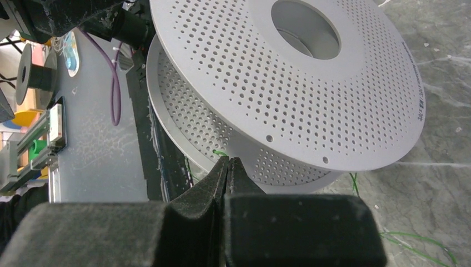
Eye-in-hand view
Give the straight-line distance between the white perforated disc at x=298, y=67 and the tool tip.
Distance is 7.2 centimeters.
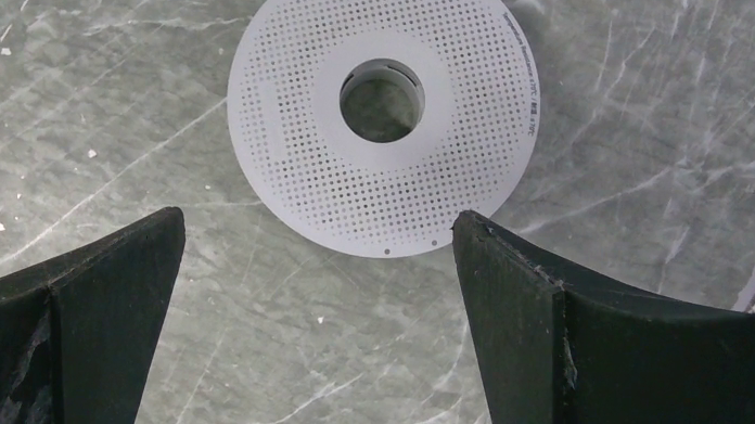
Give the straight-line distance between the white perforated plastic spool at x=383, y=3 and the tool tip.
Distance is 20.0 centimeters.
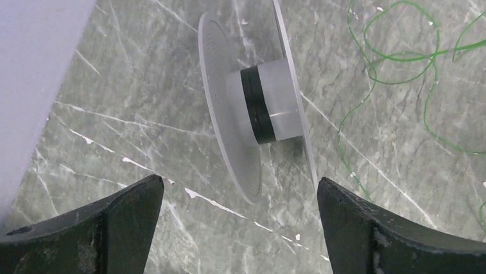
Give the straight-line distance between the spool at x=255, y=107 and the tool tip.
Distance is 12.2 centimeters.
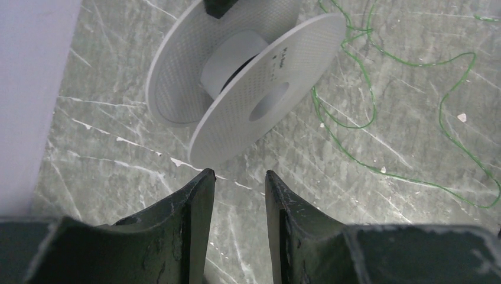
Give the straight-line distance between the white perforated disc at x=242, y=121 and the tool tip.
Distance is 9.9 centimeters.
